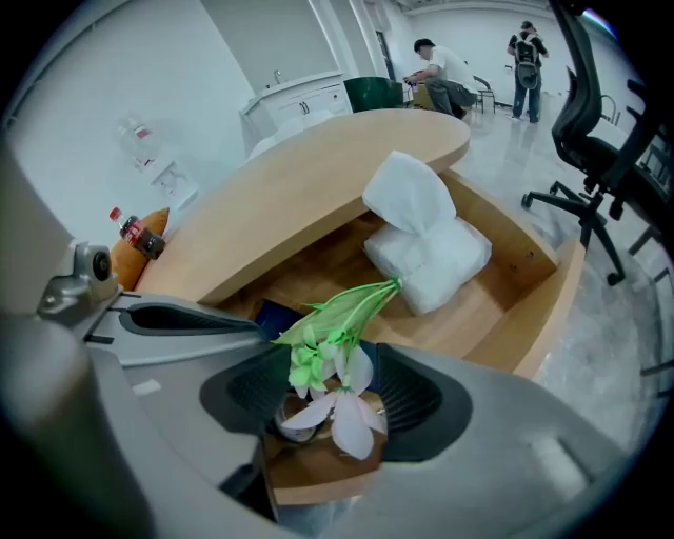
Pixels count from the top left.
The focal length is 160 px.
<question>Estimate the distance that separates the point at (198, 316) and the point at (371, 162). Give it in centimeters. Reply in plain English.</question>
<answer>Straight-line distance, the point at (198, 316) to the point at (371, 162): 18.5 centimeters.</answer>
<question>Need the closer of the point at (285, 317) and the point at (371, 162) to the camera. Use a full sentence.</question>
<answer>Measured from the camera, the closer of the point at (285, 317) and the point at (371, 162) is the point at (371, 162).</answer>
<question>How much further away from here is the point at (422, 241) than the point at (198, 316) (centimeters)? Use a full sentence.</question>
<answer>The front-to-back separation from the point at (198, 316) back to the point at (422, 241) is 3.6 centimeters.</answer>
